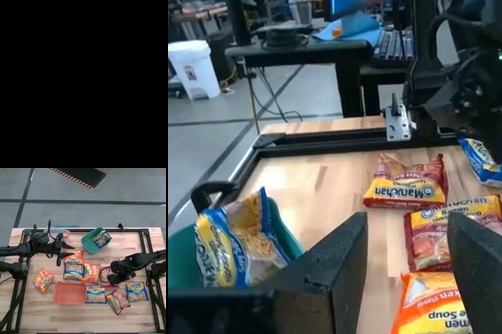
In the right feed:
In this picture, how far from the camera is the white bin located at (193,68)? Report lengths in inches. 134.9 inches
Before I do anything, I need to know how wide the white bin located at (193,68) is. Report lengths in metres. 0.424 metres
